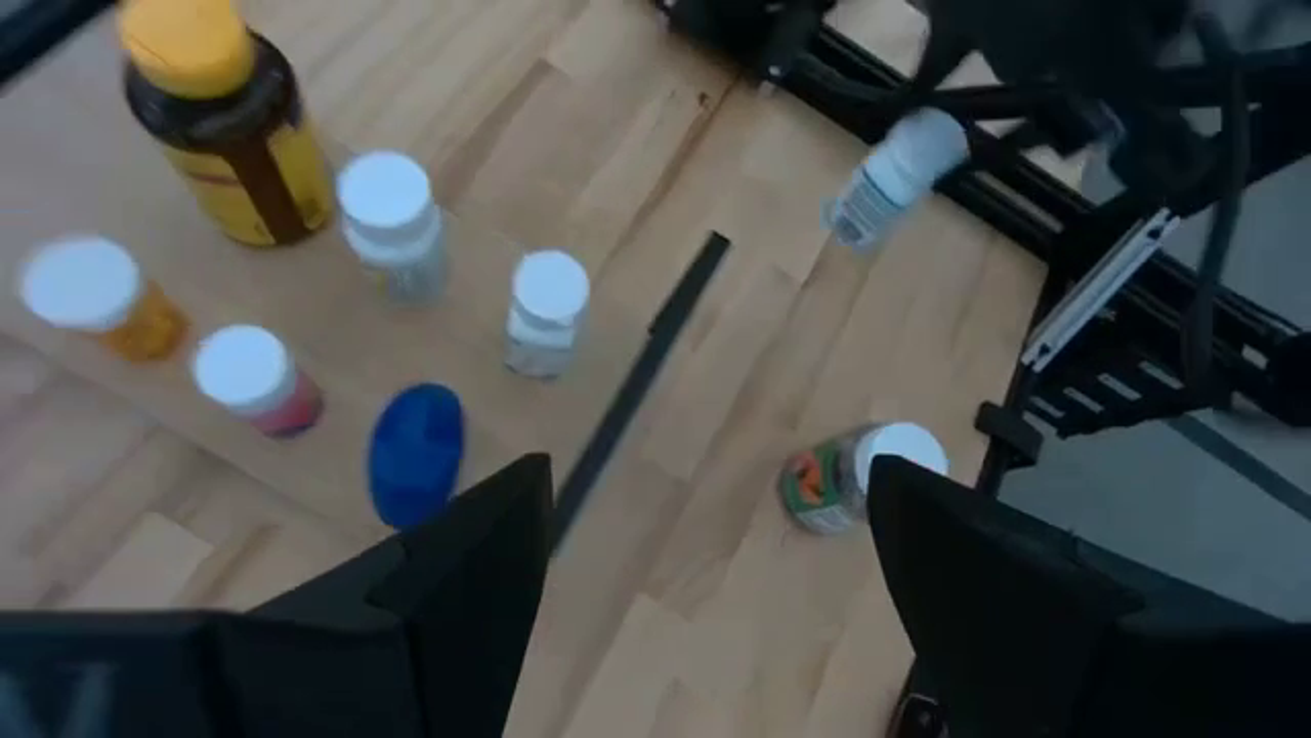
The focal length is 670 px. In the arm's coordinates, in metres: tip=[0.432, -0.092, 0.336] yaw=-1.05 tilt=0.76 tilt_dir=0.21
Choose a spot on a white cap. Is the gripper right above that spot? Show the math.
White cap: pixel (78, 283)
Spot straight below the gripper: (525, 594)
Offset right in the picture ~ -0.224 m
Offset up in the picture ~ 0.126 m
Picture right, in the arm's axes = (cos(yaw), sin(yaw)) = (cos(-1.05), sin(-1.05)) = (0.498, -0.867)
Picture up, in the arm's axes = (-sin(yaw), cos(yaw)) = (0.867, 0.498)
Move = offset right * picture right + offset up * picture up = -0.224 * (0.498, -0.867) + 0.126 * (0.867, 0.498) = (-0.002, 0.257) m
Goal = tip + move = (0.432, -0.092) + (-0.002, 0.257) = (0.430, 0.165) m
Distance to move = sqrt((-0.002)**2 + 0.257**2) = 0.257 m
Lined up (within 0.02 m)? 0.257 >= 0.02, so no
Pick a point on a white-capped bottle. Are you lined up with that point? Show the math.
White-capped bottle: pixel (384, 191)
Spot straight below the gripper: (525, 594)
Offset right in the picture ~ -0.095 m
Offset up in the picture ~ 0.179 m
Picture right, in the arm's axes = (cos(yaw), sin(yaw)) = (cos(-1.05), sin(-1.05)) = (0.498, -0.867)
Picture up, in the arm's axes = (-sin(yaw), cos(yaw)) = (0.867, 0.498)
Move = offset right * picture right + offset up * picture up = -0.095 * (0.498, -0.867) + 0.179 * (0.867, 0.498) = (0.108, 0.172) m
Goal = tip + move = (0.432, -0.092) + (0.108, 0.172) = (0.540, 0.080) m
Distance to move = sqrt(0.108**2 + 0.172**2) = 0.203 m
Lined up (within 0.02 m)? 0.203 >= 0.02, so no
